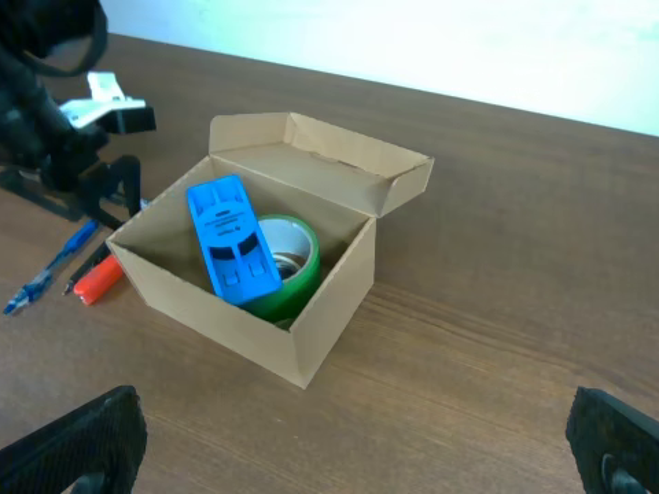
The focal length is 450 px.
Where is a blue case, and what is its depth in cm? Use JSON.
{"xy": [243, 272], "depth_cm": 37.2}
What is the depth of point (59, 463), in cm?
6.9
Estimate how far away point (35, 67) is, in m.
0.342
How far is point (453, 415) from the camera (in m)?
0.383
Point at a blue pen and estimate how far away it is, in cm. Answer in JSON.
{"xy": [36, 287], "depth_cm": 46.6}
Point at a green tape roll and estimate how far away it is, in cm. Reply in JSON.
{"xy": [291, 240], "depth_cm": 43.3}
